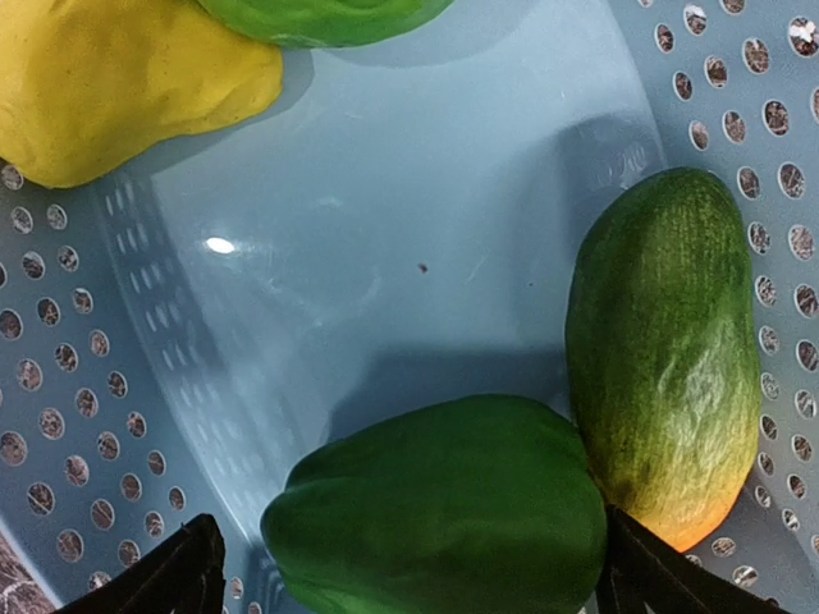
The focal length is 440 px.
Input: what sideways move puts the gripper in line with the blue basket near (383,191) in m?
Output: 0.007 meters to the left
